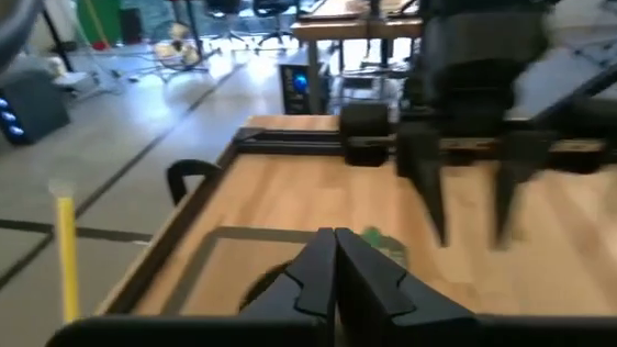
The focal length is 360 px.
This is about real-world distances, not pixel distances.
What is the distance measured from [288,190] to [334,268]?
0.54 metres

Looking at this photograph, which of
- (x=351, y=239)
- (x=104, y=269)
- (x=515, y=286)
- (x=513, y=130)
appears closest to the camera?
(x=351, y=239)

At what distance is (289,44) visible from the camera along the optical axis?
4.34 metres

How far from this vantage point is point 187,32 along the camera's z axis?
13.369 feet

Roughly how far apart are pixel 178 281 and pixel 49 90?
3494 millimetres

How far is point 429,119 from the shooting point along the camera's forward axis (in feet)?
0.83

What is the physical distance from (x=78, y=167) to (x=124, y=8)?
9.247 ft

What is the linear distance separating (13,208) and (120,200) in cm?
69.3

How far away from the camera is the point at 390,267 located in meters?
0.08

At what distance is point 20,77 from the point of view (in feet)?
9.31

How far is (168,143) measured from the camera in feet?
9.12

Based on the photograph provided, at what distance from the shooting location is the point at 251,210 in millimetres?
580

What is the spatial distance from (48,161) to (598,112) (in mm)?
3262

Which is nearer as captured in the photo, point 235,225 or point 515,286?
point 515,286

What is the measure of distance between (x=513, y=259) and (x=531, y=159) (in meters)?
0.27

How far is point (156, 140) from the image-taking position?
283.0 cm

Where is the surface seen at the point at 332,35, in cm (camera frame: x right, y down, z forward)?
(11.5, -67.9, 177.5)

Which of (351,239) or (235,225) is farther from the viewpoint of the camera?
(235,225)

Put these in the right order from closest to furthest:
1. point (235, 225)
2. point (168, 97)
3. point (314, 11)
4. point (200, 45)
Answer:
point (235, 225) → point (314, 11) → point (168, 97) → point (200, 45)

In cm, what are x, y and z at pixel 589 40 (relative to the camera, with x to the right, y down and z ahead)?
(258.0, -122.7, 331.7)

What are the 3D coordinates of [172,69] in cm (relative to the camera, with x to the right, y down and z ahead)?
(-161.4, -123.2, 422.7)

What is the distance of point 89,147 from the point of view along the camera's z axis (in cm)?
283.4

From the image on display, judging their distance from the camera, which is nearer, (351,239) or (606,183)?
(351,239)
